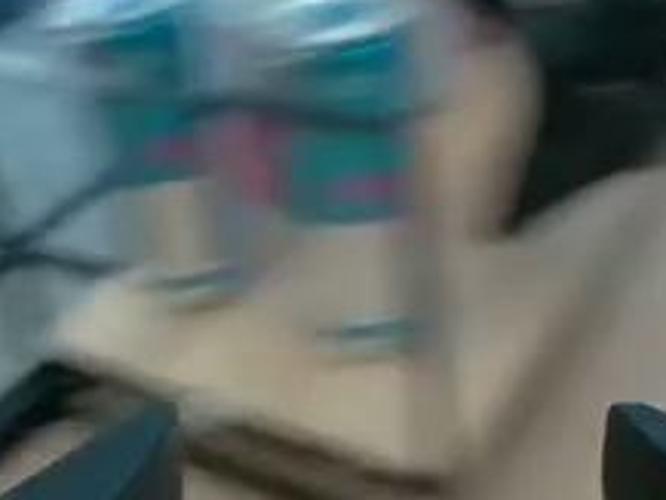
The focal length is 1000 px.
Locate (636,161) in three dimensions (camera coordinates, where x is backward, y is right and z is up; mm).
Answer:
(-404, 121, 36)

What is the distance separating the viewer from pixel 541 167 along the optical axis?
16.36 inches

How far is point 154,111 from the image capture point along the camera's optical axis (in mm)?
389

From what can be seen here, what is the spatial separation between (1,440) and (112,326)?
0.073 meters

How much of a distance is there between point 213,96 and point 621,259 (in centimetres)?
24.2

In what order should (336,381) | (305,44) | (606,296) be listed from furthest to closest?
(606,296) → (336,381) → (305,44)

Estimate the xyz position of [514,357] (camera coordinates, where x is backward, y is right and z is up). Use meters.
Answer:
(-0.396, 0.071, -0.043)

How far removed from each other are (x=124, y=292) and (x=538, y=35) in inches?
8.61

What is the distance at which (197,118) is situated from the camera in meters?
0.398

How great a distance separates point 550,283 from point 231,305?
0.462 feet

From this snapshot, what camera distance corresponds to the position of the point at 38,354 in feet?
1.454

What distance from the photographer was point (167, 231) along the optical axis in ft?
1.367

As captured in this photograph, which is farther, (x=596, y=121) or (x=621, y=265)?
(x=621, y=265)

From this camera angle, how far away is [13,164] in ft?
8.885

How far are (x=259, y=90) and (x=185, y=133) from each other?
0.210 ft

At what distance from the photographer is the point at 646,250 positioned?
1.723ft

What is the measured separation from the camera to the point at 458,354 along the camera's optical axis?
1.312 feet

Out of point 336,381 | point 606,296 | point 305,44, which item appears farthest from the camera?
point 606,296

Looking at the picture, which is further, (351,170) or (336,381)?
(336,381)

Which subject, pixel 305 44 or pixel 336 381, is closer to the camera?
pixel 305 44

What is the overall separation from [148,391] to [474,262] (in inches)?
6.12

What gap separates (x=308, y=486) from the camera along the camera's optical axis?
382 millimetres

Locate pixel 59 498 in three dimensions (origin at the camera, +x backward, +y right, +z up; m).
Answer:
(-0.080, -0.022, -0.020)
